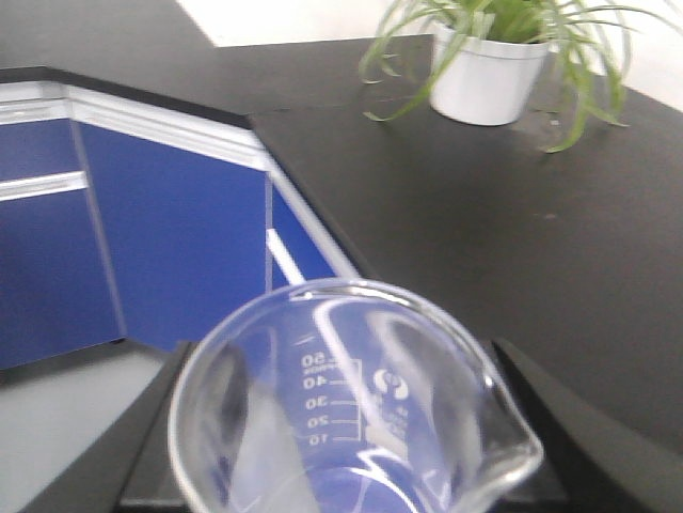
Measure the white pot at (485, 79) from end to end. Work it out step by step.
True size ~ 13.2 cm
Edges: (467, 122), (502, 43)
Size in pixels = sqrt((502 - 467)**2 + (122 - 43)**2) = 86 px
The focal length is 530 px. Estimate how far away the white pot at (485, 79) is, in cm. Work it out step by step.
Depth = focal length * true size / size in pixels = 530 * 13.2 / 86 = 81.3 cm
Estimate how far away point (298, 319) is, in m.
0.121
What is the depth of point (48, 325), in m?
1.124
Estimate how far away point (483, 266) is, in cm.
59.0
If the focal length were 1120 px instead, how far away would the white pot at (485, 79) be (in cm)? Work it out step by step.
Depth = focal length * true size / size in pixels = 1120 * 13.2 / 86 = 171.9 cm
